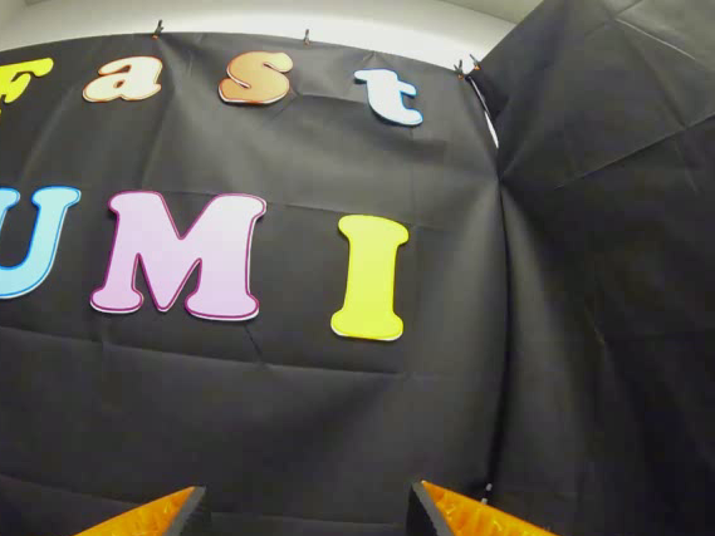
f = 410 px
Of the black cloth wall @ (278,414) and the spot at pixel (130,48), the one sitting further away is the spot at pixel (130,48).
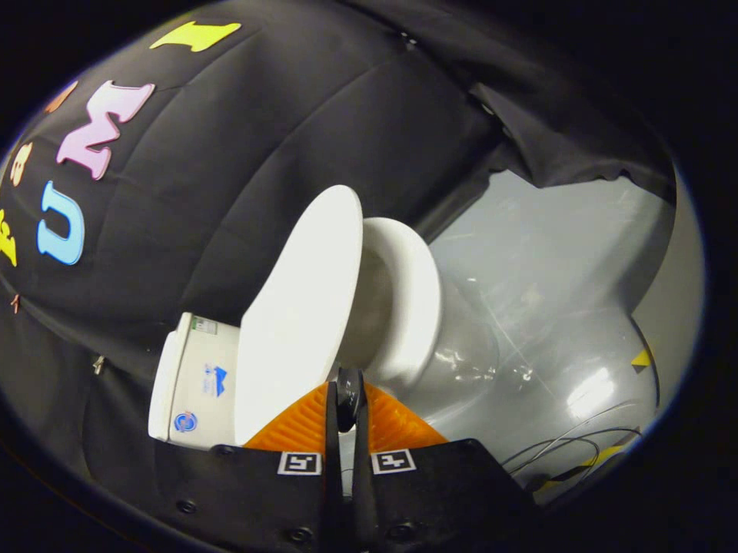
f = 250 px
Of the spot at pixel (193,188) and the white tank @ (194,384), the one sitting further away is the spot at pixel (193,188).
